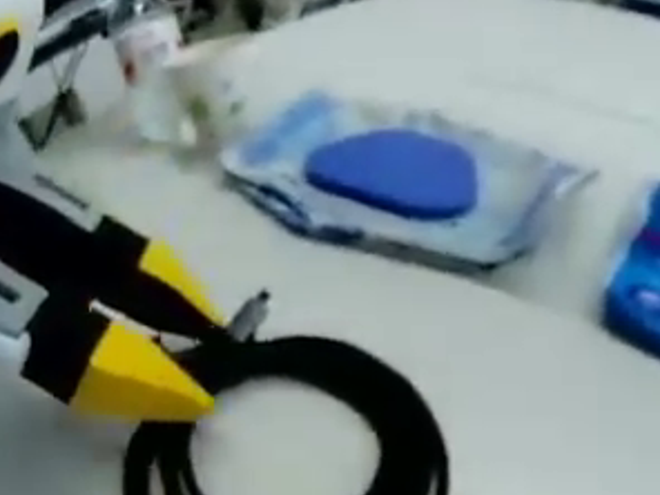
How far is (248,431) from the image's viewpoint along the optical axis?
0.526 ft

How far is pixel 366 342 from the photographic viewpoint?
185 mm

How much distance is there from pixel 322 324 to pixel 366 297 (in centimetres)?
2.3

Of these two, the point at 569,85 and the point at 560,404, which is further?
the point at 569,85

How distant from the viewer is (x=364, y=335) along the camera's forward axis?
7.37 inches

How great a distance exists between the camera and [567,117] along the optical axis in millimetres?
322

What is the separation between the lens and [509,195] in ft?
0.76

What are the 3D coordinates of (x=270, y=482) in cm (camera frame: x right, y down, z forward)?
(-2.1, 7.7, 14.2)

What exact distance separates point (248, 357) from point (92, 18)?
1.842 ft

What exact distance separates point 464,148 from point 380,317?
132mm

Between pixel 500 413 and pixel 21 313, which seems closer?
pixel 21 313

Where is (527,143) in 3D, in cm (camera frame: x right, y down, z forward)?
(12.9, -7.4, 29.3)

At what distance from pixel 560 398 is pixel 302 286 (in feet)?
0.41

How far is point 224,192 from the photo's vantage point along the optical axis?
0.31 metres

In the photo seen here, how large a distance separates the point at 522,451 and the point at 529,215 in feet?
0.36

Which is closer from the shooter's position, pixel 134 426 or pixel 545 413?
pixel 545 413

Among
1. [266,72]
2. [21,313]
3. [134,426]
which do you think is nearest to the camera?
[21,313]

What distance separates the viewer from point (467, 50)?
1.599 ft

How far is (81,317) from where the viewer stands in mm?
127

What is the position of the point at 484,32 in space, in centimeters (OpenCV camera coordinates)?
(19.5, -29.2, 55.6)

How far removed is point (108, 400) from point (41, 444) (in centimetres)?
8.9

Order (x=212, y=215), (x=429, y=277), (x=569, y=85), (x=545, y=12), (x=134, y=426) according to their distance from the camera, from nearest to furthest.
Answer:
(x=134, y=426) < (x=429, y=277) < (x=212, y=215) < (x=569, y=85) < (x=545, y=12)

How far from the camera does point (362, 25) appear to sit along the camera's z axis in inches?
26.16
